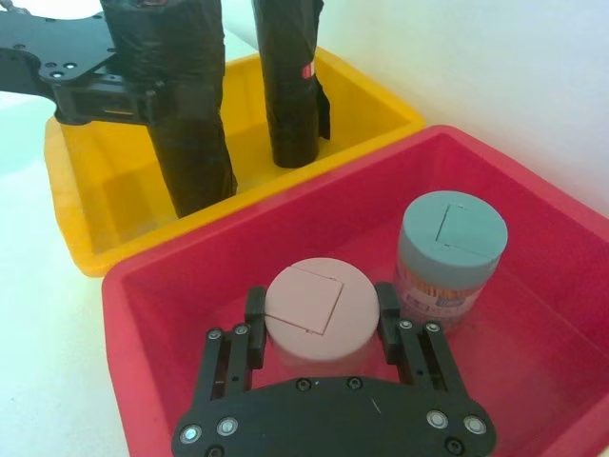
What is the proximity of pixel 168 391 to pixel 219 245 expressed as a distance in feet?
0.260

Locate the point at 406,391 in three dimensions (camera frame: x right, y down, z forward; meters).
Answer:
(0.029, 0.048, 0.109)

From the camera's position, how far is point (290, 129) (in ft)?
1.001

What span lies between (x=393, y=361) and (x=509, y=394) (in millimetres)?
99

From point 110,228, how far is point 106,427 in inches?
5.64

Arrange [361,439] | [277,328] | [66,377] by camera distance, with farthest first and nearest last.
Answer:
1. [66,377]
2. [277,328]
3. [361,439]

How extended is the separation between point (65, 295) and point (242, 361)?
19.9 cm

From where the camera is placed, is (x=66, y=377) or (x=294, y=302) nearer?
(x=294, y=302)

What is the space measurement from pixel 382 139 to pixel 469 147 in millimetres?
56

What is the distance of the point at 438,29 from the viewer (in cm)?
27.0

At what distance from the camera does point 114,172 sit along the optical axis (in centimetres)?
33.9

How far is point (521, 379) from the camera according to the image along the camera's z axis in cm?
20.5

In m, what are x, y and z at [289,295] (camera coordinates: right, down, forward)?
(-0.007, 0.030, 0.165)

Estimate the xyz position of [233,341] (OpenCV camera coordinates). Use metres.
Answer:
(-0.028, 0.045, 0.147)

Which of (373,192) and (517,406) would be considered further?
(373,192)

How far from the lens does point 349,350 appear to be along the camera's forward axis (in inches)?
5.95

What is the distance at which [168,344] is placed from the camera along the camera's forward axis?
0.212m

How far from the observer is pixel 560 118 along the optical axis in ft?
0.735

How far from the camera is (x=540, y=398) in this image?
198 mm

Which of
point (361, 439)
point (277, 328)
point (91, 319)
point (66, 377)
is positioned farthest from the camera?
point (91, 319)

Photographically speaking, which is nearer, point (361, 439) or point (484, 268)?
point (361, 439)

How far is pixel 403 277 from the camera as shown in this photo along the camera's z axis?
197 millimetres

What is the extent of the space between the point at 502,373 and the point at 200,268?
18.1 cm
